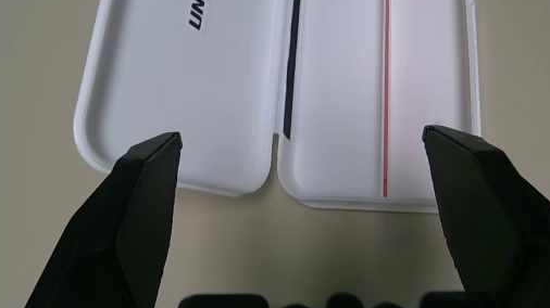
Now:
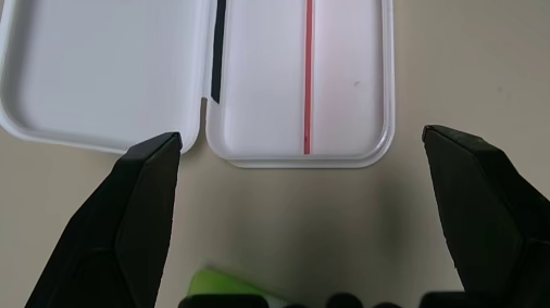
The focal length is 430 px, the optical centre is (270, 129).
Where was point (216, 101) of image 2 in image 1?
[287, 137]
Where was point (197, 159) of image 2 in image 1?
[268, 198]
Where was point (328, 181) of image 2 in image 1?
[406, 227]
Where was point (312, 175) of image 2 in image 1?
[388, 219]
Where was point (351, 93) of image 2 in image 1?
hidden
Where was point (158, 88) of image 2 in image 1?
[230, 123]
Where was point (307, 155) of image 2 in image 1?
[384, 198]
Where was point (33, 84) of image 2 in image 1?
[113, 117]
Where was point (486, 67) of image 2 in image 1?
out of view
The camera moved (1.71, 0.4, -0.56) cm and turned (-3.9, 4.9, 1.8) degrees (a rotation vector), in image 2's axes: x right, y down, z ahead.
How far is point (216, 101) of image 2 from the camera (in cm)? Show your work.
In image 1: (287, 137)
Lens distortion: small
Without the rotation = (287, 137) rotated by (3.9, -4.9, -1.8) degrees = (250, 108)
Parallax in x = 250 - 216 = 34 px
Pixels from centre = 250 - 270 = -20 px
Depth = (focal length * move right - pixels from centre * move ahead) / parallax = (430 * 1.71 - (-20) * (-0.56)) / 34 = (735.3 - 11.2) / 34 = 724.1 / 34 = 21.3 cm
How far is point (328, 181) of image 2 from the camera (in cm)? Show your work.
In image 1: (406, 227)
Lens distortion: small
Without the rotation = (406, 227) rotated by (3.9, -4.9, -1.8) degrees = (368, 191)
Parallax in x = 368 - 328 = 40 px
Pixels from centre = 368 - 270 = 98 px
Depth = (focal length * move right - pixels from centre * move ahead) / parallax = (430 * 1.71 - 98 * (-0.56)) / 40 = (735.3 - (-54.88)) / 40 = 790.18 / 40 = 19.8 cm
